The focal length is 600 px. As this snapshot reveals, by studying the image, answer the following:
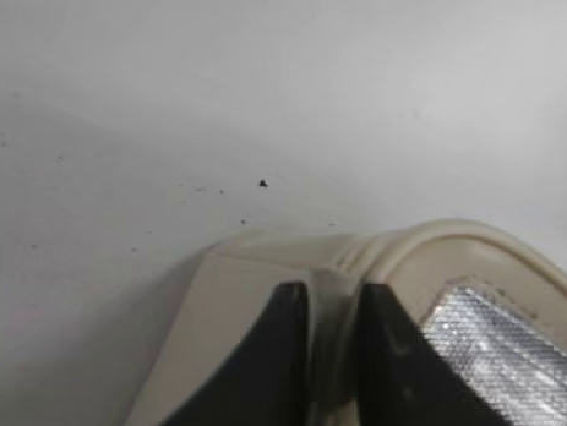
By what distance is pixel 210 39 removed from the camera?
26.9 cm

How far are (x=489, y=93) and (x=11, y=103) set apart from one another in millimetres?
232

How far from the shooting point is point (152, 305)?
0.827 ft

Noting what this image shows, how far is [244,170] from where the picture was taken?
0.27 meters

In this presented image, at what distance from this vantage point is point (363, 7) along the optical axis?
0.30 meters

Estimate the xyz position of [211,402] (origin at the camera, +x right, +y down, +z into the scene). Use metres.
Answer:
(-0.009, 0.024, 0.080)

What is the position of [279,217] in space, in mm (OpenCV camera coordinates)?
(-2, 2, 273)

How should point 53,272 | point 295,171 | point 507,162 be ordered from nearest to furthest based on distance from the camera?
point 53,272 < point 295,171 < point 507,162

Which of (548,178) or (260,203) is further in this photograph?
(548,178)

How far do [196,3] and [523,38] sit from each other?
0.19m

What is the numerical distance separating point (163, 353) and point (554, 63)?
0.26 metres

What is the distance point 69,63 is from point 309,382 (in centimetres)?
18.7

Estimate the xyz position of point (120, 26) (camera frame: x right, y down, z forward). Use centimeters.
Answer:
(-6.9, -8.0, 25.7)

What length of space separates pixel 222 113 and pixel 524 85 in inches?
6.89

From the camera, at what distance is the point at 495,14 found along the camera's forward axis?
0.33 metres

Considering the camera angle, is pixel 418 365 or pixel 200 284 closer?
pixel 418 365

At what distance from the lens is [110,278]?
24.8 cm

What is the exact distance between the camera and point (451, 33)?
314 millimetres

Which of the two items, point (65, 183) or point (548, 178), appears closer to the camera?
point (65, 183)

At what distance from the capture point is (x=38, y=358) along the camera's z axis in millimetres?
238

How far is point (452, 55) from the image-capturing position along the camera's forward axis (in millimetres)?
313

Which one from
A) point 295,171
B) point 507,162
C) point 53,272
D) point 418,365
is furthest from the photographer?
point 507,162

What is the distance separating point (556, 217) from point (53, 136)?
257 millimetres
